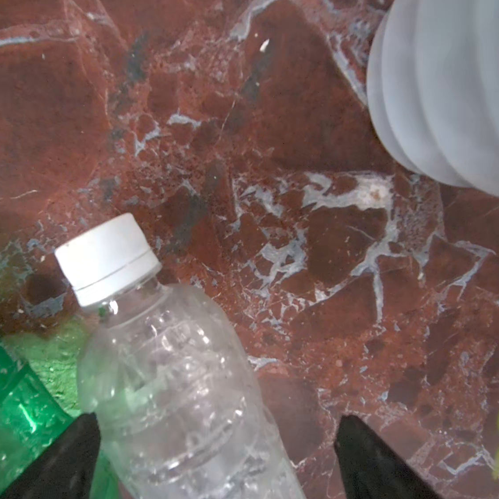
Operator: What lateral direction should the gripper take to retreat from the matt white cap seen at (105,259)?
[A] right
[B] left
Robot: A
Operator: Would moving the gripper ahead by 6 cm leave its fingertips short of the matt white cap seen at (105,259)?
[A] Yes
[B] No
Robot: B
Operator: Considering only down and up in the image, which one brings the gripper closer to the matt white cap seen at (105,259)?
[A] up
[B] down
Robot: A
